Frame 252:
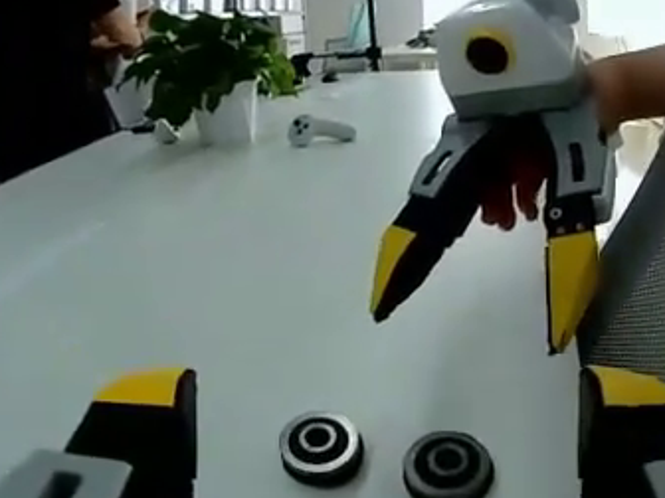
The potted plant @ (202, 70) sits 73 centimeters from the camera.
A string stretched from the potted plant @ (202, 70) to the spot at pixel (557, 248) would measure 75 centimeters.
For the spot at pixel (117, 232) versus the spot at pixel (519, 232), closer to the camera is the spot at pixel (519, 232).
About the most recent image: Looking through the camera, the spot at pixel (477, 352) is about 27 centimeters away.
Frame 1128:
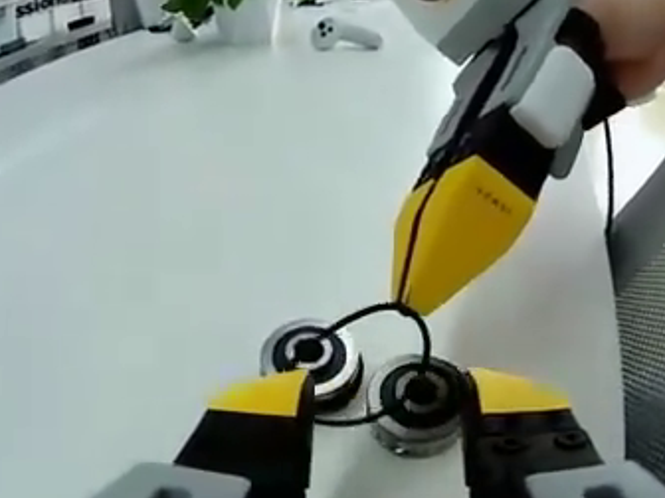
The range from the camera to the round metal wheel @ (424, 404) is 15 centimeters.
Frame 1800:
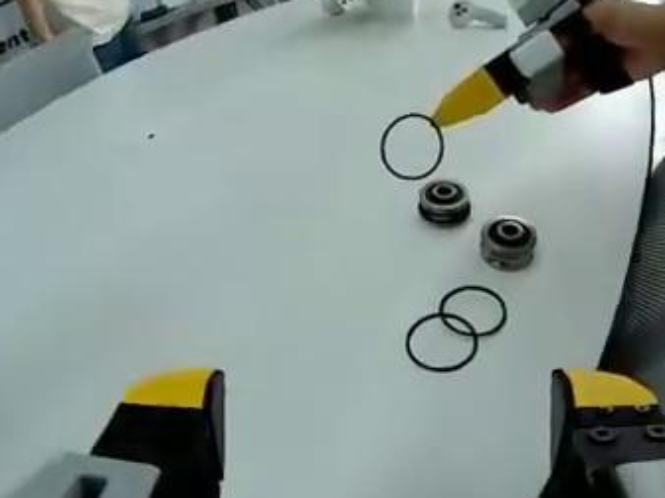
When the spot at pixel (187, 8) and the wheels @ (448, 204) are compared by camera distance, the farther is the spot at pixel (187, 8).
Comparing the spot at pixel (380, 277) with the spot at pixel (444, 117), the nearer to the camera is the spot at pixel (444, 117).
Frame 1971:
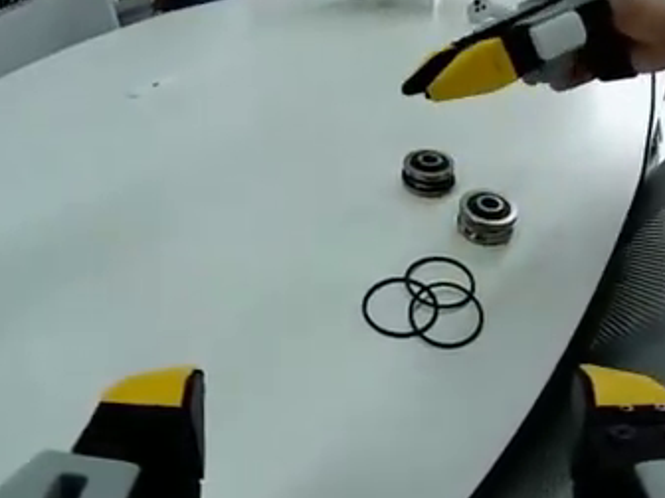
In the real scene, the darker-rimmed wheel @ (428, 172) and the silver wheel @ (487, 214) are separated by 6 centimeters, point to point.
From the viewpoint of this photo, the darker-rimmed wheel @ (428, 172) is 31 centimeters away.
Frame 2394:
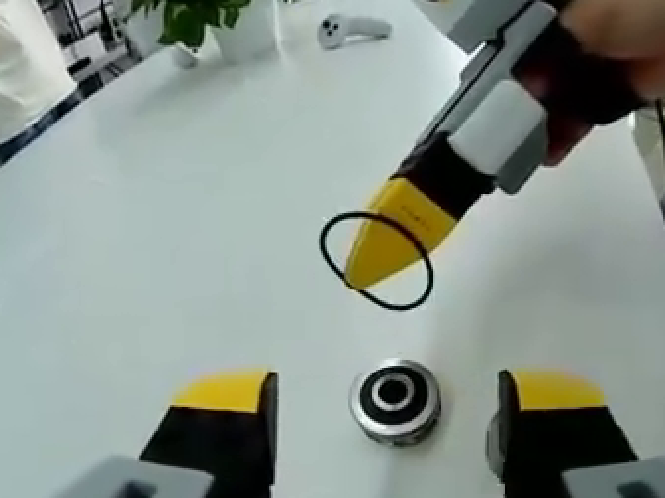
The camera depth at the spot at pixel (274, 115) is 50 centimeters.
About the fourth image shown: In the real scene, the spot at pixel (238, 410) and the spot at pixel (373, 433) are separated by 7 centimeters, point to point.
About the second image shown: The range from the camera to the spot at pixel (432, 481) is 14 centimeters.
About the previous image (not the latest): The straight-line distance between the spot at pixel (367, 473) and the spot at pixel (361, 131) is 31 centimeters.
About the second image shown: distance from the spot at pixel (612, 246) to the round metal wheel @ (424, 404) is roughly 20 centimeters
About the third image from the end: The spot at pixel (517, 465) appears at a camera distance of 18 centimeters.
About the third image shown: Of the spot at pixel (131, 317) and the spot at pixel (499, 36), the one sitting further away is the spot at pixel (499, 36).
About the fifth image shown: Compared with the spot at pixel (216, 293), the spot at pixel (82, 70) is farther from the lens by 158 centimeters.
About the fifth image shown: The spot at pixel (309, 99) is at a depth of 50 centimeters.
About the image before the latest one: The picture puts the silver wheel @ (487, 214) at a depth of 27 centimeters.
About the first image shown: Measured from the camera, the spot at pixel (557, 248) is 17 centimeters away.
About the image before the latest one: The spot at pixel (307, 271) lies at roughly 27 centimeters from the camera.
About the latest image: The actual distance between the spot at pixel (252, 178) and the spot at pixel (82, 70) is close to 219 centimeters.
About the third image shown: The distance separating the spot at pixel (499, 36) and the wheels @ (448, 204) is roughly 57 centimeters.
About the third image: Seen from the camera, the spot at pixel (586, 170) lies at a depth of 34 centimeters.
